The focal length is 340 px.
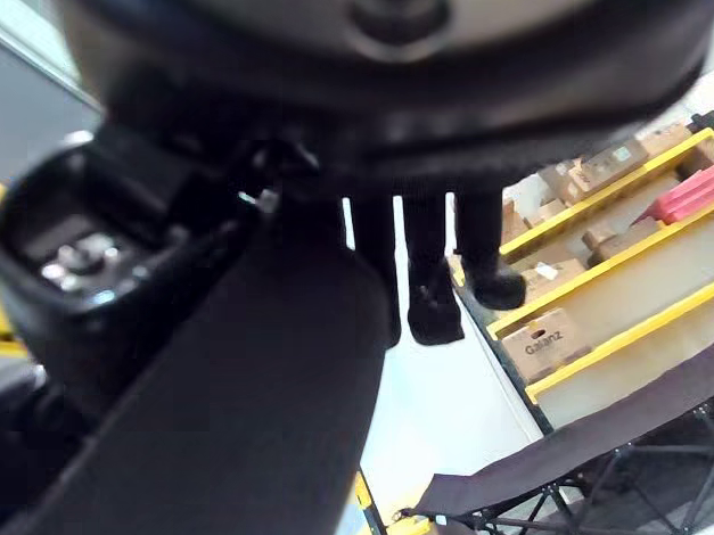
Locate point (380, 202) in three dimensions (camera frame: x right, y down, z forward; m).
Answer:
(0.007, -0.019, 0.099)

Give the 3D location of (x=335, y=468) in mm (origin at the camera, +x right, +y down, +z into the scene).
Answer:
(-3, 33, 56)

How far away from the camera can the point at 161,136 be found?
53mm

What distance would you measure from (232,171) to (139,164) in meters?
0.013

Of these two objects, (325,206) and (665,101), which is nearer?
(665,101)

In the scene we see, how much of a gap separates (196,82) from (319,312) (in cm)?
4.0

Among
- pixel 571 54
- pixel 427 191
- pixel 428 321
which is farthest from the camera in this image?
pixel 428 321

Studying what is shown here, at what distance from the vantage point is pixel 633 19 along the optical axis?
0.041 meters

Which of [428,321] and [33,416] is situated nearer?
[33,416]

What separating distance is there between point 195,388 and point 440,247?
8.4 cm

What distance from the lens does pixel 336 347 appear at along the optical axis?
63mm

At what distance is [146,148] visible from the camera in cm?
5.3

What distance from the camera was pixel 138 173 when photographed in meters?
0.052

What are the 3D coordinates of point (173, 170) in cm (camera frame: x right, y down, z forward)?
(-2.8, -1.5, 5.3)

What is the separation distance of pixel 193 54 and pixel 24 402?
7.7cm

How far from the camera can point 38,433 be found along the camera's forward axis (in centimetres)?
7.0

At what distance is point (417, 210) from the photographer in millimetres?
104

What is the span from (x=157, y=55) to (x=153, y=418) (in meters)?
0.048

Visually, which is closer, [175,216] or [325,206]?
[175,216]

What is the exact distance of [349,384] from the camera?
0.202 ft

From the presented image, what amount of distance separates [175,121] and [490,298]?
0.111m

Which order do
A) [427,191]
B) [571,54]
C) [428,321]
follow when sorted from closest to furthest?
1. [571,54]
2. [427,191]
3. [428,321]

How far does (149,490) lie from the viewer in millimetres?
41
